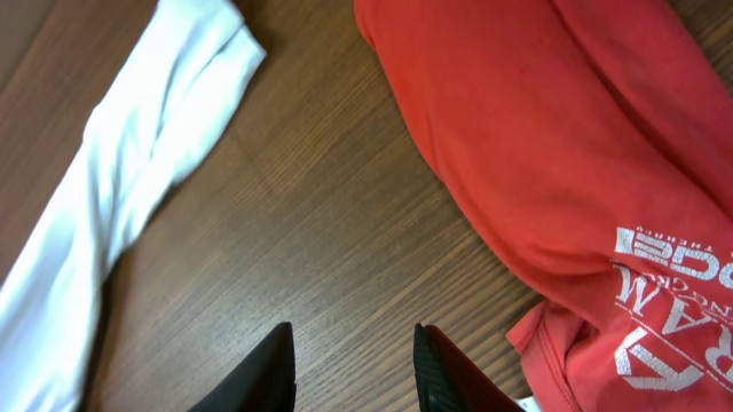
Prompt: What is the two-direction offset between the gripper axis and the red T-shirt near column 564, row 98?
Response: 117 mm right and 38 mm up

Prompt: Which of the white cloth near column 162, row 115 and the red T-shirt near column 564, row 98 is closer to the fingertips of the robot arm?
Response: red T-shirt

